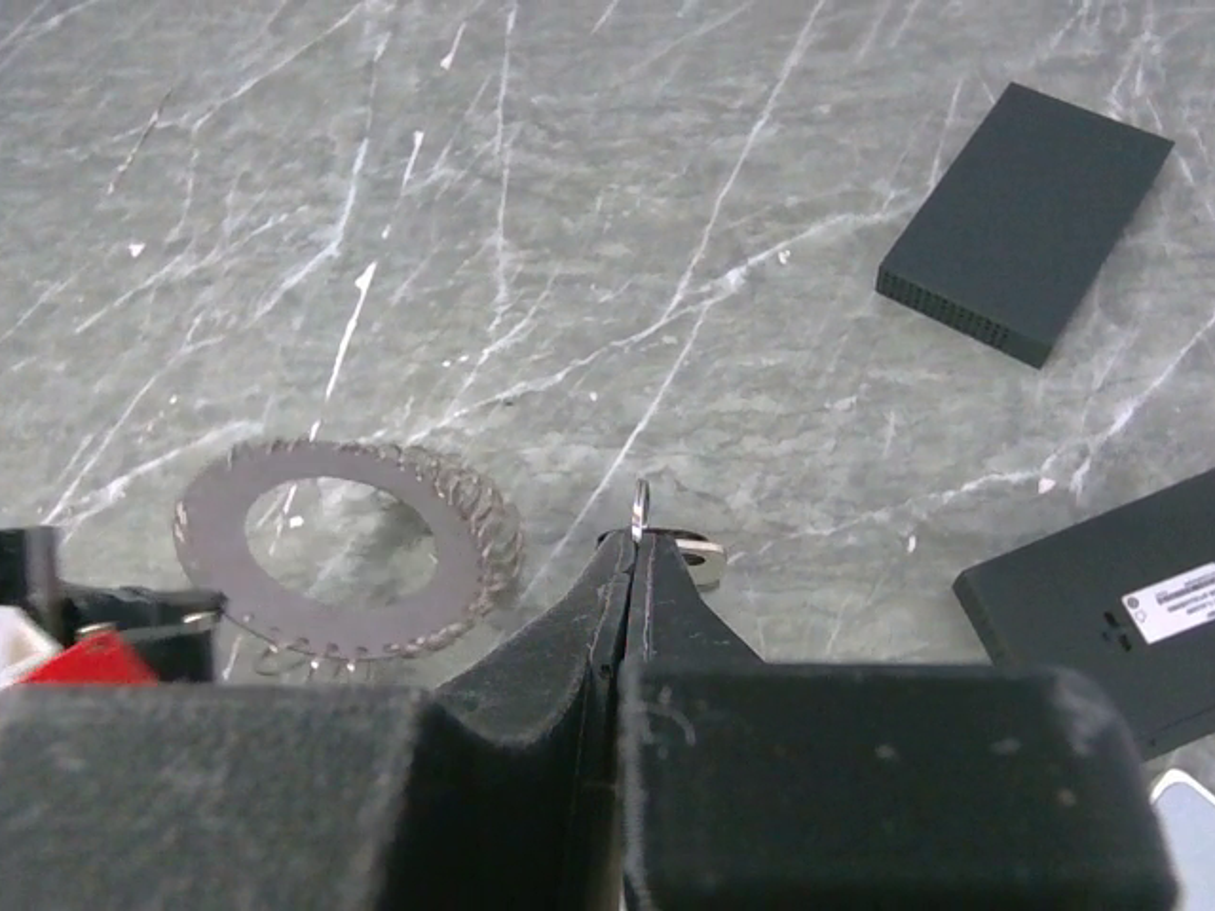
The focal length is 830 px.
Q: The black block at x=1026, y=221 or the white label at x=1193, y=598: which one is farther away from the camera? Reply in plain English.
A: When the black block at x=1026, y=221 and the white label at x=1193, y=598 are compared by camera distance, the farther is the black block.
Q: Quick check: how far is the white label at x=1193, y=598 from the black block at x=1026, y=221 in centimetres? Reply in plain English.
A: The straight-line distance between the white label at x=1193, y=598 and the black block at x=1026, y=221 is 21.5 cm.
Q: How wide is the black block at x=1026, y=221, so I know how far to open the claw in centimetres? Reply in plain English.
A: Side to side, the width of the black block at x=1026, y=221 is about 10.0 cm.
